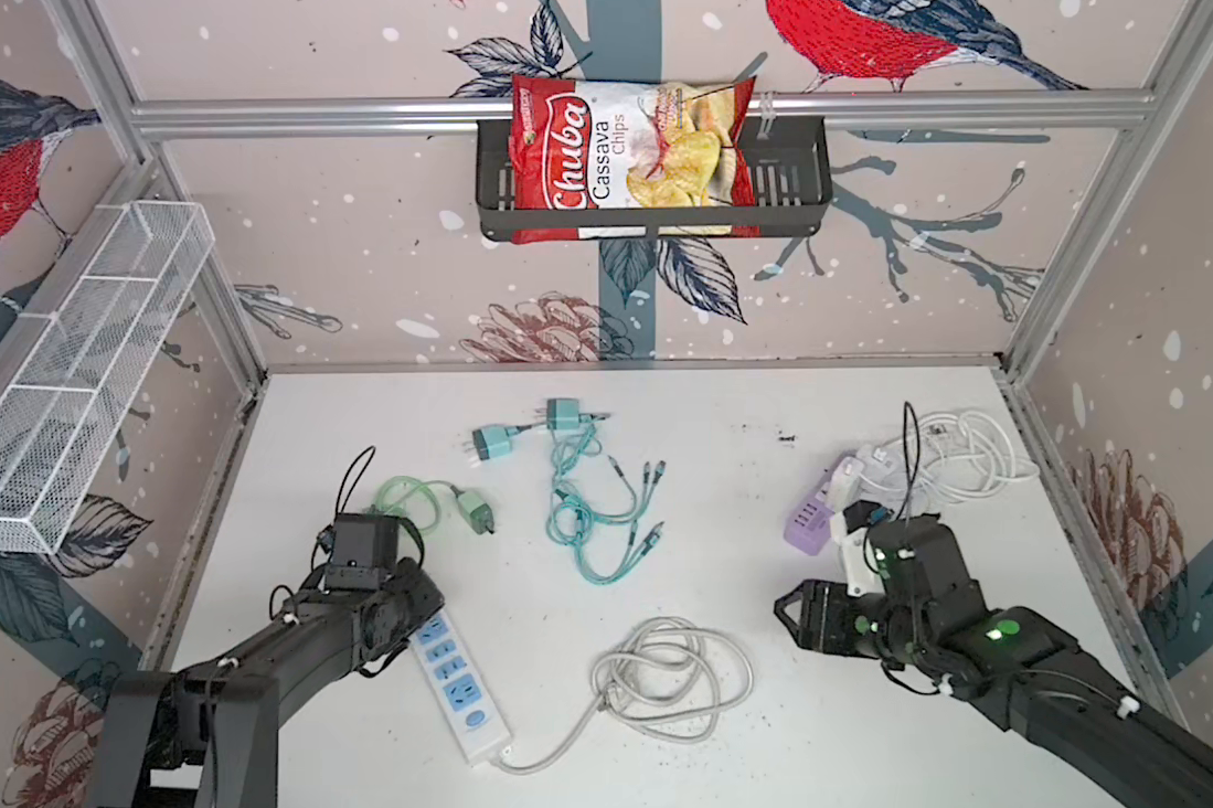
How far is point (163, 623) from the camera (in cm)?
102.6
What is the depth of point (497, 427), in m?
1.147
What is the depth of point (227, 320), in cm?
118.5
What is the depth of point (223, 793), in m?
0.449
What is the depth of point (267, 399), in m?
1.230
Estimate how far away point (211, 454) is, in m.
1.196
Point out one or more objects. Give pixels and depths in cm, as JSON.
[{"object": "teal charger adapter", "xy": [490, 444], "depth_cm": 111.7}]
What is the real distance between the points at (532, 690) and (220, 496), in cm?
56.6
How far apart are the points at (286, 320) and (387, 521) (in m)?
0.589
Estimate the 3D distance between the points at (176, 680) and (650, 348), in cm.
91.0
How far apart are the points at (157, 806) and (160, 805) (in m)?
0.002
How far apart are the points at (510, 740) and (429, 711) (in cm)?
10.3
